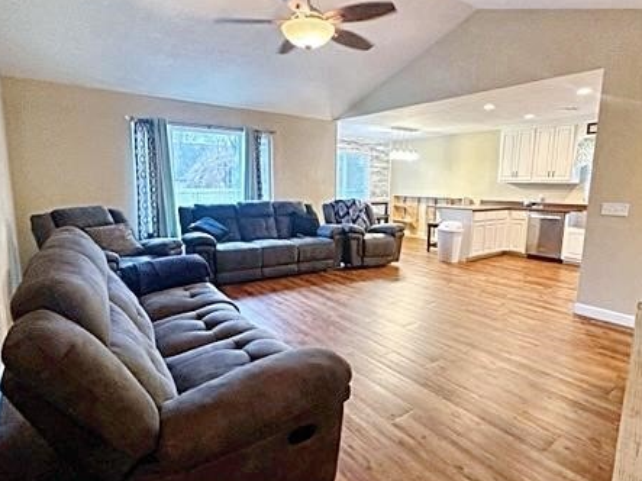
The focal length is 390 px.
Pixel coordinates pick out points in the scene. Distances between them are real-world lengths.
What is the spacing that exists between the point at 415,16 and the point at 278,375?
14.4 feet

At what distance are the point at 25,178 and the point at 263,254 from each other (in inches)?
115

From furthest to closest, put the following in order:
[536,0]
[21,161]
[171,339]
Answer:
1. [21,161]
2. [536,0]
3. [171,339]

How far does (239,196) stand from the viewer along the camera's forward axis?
20.9 ft

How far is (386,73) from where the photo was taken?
223 inches

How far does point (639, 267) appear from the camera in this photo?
11.2ft

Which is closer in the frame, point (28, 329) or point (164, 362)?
point (28, 329)

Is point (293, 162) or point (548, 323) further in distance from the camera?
point (293, 162)

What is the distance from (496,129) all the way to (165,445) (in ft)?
25.8

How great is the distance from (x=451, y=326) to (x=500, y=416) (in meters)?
1.34

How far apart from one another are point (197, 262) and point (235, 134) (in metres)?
3.65

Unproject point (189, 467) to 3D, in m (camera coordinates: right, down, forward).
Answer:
(-0.38, 0.66, 1.14)

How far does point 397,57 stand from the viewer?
523 cm

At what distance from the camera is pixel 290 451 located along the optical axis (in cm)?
134

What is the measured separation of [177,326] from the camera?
7.15 ft

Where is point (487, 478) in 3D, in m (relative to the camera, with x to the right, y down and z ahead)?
(0.73, 1.04, 1.67)

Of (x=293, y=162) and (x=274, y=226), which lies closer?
(x=274, y=226)

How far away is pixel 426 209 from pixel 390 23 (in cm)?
511

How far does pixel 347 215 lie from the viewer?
637 centimetres

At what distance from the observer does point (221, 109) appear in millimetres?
5985

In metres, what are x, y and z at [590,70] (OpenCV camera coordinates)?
(2.55, -1.60, 3.56)

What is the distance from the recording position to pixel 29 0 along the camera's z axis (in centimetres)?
344

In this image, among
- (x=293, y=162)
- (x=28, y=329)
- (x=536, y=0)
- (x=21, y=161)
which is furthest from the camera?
(x=293, y=162)
